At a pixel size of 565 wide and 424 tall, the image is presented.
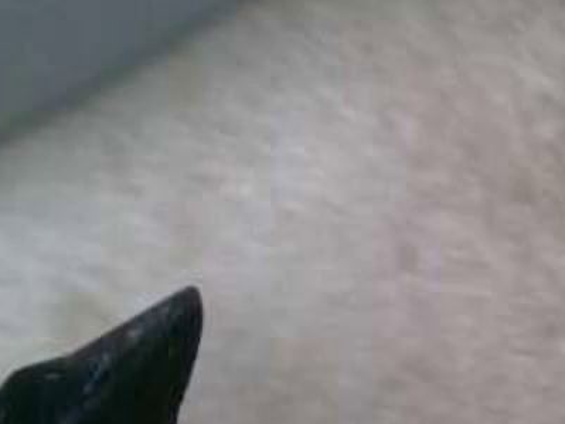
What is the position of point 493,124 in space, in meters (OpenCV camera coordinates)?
(0.098, -0.032, 0.314)

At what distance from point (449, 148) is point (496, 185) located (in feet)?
0.088

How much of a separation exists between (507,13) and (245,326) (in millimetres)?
170

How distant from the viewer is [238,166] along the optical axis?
0.369m

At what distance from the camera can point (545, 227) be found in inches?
11.52

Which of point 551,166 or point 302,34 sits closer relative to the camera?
point 551,166

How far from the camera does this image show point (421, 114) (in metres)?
0.331

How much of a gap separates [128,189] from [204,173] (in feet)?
0.145

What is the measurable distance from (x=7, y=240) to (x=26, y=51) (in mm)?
91

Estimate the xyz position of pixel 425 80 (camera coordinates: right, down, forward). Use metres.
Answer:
(0.070, -0.048, 0.334)

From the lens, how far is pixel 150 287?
37.6cm

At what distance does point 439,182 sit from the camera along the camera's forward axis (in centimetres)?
31.9

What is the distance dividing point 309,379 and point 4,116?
0.189 metres

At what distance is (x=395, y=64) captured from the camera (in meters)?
0.342

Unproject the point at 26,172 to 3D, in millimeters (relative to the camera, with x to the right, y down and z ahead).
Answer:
(-135, -15, 420)

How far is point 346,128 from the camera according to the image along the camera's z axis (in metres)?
0.347

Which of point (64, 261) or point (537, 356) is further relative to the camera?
point (64, 261)

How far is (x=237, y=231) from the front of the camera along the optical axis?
1.183ft

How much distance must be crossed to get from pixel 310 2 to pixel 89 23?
105 millimetres

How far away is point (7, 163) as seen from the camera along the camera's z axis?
426mm
